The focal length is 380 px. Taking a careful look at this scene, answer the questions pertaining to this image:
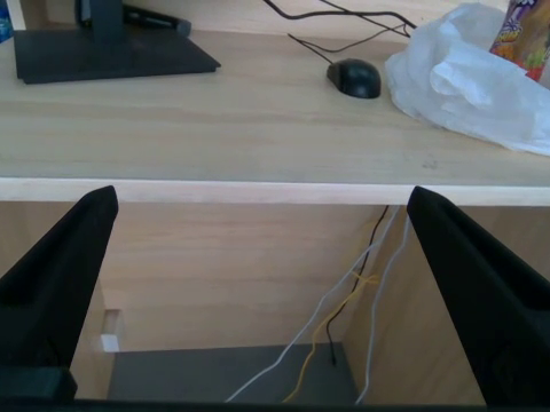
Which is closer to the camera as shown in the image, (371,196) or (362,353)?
(371,196)

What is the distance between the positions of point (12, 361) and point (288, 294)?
1017 millimetres

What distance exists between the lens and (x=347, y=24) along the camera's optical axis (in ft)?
2.195

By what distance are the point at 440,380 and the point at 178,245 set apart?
637 mm

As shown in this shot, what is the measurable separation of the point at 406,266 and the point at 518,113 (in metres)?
0.615

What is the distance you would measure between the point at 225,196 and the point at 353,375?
103.3cm

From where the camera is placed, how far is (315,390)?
1095mm

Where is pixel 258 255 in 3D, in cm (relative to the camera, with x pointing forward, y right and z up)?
(95.1, -4.4, -12.8)

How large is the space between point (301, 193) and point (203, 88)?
193mm

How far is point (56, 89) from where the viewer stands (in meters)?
0.365

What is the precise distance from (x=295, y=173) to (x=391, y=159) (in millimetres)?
91

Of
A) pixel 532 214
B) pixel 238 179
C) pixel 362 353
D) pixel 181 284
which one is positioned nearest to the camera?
pixel 238 179

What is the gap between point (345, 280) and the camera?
104.1cm

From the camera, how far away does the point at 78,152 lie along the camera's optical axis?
0.286 meters

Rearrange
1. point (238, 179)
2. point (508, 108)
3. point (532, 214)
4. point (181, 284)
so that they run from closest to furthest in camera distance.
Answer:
point (238, 179) < point (508, 108) < point (532, 214) < point (181, 284)

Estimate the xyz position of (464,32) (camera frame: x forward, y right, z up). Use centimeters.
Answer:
(44.0, 20.9, 19.3)

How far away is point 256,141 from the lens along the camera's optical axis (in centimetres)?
33.2

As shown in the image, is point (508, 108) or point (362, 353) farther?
point (362, 353)

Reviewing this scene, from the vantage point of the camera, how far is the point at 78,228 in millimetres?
95

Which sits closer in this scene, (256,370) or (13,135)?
(13,135)

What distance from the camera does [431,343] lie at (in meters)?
0.818

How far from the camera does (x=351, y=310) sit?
3.660 ft

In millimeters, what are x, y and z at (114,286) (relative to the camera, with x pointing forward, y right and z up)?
(938, -422, -213)
